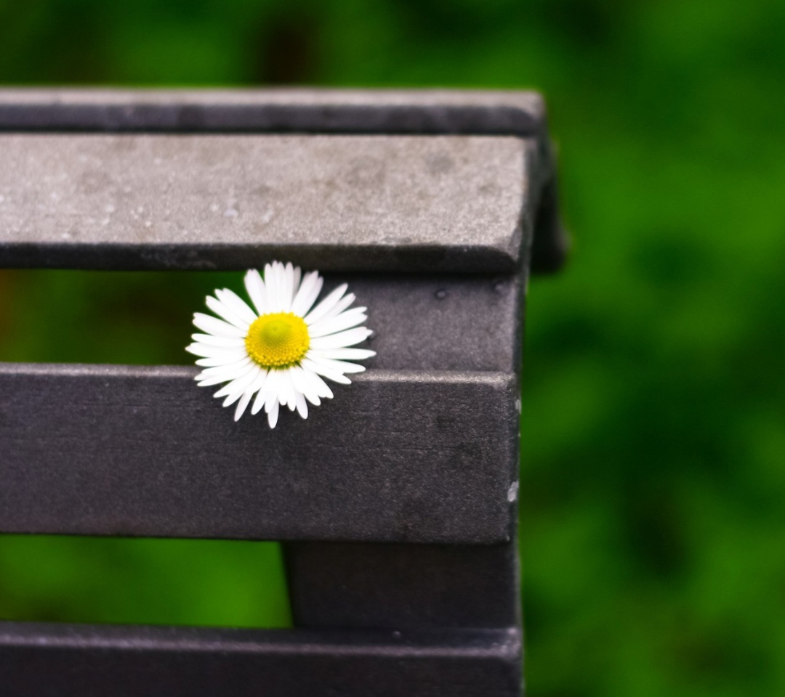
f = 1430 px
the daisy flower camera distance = 240 millimetres
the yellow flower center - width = 11 millimetres
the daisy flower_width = 29 millimetres
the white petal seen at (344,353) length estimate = 11 millimetres
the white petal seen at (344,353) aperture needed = 2 millimetres
